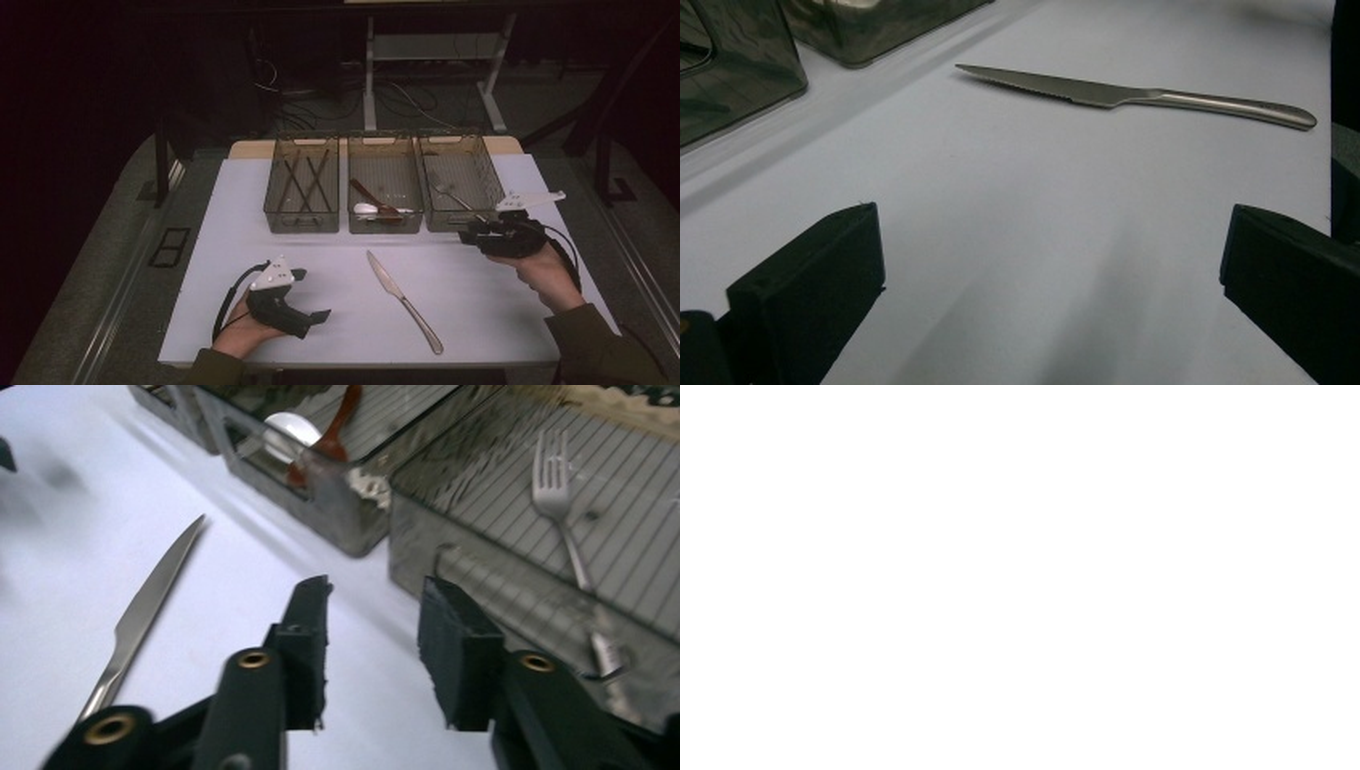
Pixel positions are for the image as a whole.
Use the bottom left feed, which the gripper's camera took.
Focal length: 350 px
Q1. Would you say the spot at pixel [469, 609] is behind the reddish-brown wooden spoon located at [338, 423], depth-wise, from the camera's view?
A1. No

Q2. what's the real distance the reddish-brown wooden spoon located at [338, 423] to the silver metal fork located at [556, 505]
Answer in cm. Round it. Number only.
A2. 18

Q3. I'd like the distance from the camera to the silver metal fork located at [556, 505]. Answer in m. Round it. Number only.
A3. 0.24

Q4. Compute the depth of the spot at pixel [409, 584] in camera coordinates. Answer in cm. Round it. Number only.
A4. 20

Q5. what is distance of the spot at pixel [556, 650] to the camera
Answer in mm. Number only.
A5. 186

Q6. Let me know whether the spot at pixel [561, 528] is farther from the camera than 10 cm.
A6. Yes

